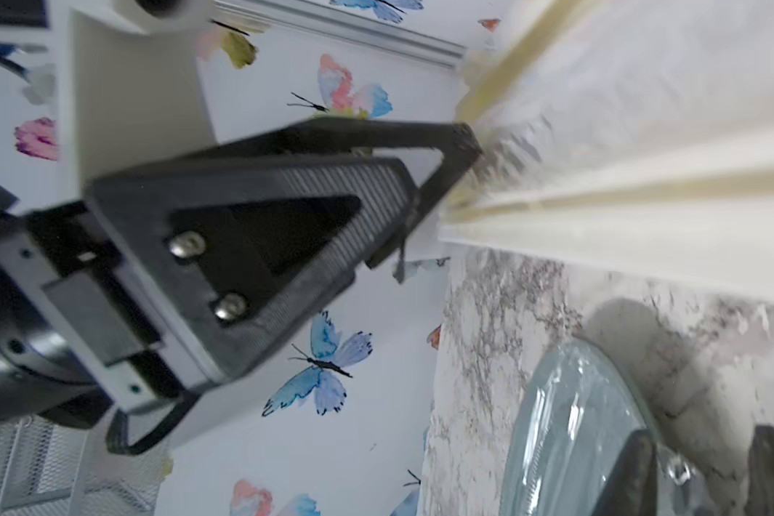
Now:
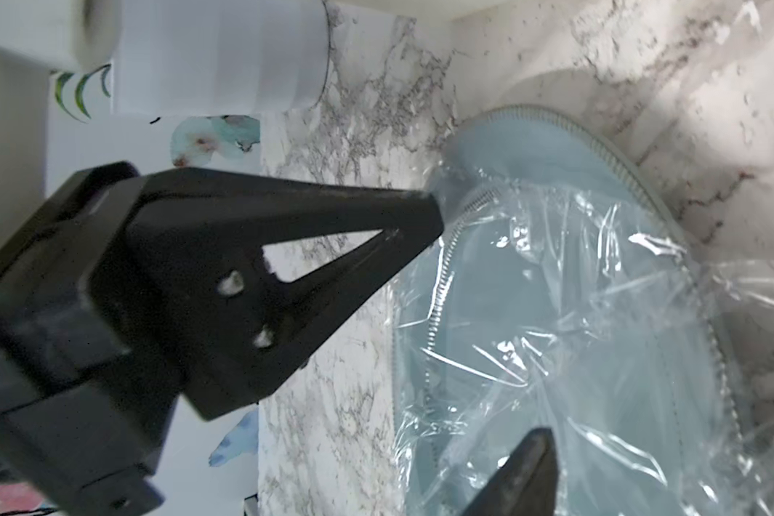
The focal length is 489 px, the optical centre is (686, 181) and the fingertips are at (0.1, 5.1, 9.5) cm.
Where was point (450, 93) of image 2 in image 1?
[565, 283]
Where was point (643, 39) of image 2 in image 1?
[690, 302]
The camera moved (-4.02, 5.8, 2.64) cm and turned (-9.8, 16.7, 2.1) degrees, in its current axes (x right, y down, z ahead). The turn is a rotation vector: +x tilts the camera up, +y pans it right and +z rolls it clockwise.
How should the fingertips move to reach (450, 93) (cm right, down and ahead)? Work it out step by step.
Match in image 1: (565, 283)
Lens distortion: small, but non-square pixels can throw off triangulation
Depth by eye ≈ 26.1 cm
Right of the camera ≈ -12.7 cm
Down from the camera ≈ -4.4 cm
Offset = (right, down, depth) - fingertips = (-12.7, -4.4, 26.1) - (0.1, 5.1, 9.5) = (-12.8, -9.5, 16.6) cm
Between the fingers? no
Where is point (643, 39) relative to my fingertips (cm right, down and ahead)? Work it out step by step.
Match in image 1: (690, 302)
Lens distortion: small, but non-square pixels can throw off triangulation
Depth by eye ≈ 16.7 cm
Right of the camera ≈ -1.5 cm
Down from the camera ≈ -4.5 cm
Offset = (right, down, depth) - fingertips = (-1.5, -4.5, 16.7) - (0.1, 5.1, 9.5) = (-1.6, -9.6, 7.2) cm
Between the fingers? no
